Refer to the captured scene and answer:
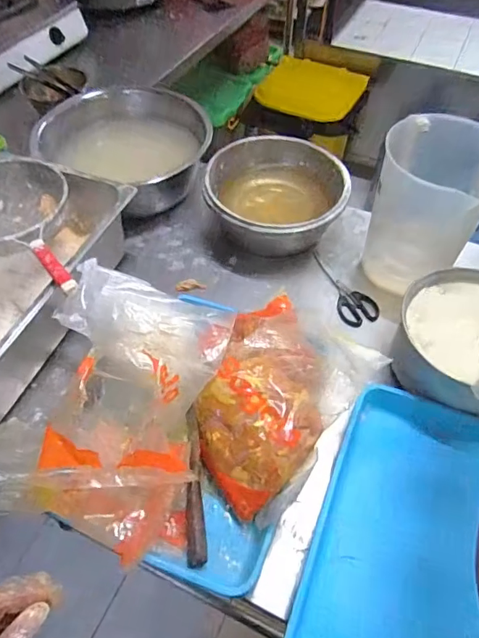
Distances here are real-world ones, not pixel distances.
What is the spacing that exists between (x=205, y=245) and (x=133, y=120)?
1.113 feet

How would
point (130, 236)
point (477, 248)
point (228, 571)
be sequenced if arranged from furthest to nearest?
point (477, 248)
point (130, 236)
point (228, 571)

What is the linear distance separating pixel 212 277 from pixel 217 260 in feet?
0.174

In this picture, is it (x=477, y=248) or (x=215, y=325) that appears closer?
(x=215, y=325)

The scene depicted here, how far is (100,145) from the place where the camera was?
1.068m

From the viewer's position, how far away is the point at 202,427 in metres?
0.675

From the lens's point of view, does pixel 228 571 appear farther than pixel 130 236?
No

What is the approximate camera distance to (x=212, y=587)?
588mm

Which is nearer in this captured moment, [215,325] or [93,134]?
[215,325]

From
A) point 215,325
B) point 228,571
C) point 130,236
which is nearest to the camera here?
point 228,571

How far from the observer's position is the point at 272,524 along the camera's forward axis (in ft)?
1.992

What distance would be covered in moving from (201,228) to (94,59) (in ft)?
2.551

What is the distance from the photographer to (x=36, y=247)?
72.8 centimetres

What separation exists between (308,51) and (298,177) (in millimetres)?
1384

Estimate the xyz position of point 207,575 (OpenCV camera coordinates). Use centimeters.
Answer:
(-4.1, 33.1, 60.3)

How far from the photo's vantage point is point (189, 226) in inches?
40.29

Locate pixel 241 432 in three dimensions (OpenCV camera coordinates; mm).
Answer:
(2, 155, 643)

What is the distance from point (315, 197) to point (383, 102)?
4.515 feet

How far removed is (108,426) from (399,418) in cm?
44.1

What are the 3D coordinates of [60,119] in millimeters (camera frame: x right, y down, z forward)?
(-385, -430, 1012)

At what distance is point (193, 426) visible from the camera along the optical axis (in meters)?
0.682

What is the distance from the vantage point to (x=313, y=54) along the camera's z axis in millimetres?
2061

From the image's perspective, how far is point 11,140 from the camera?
1215 millimetres
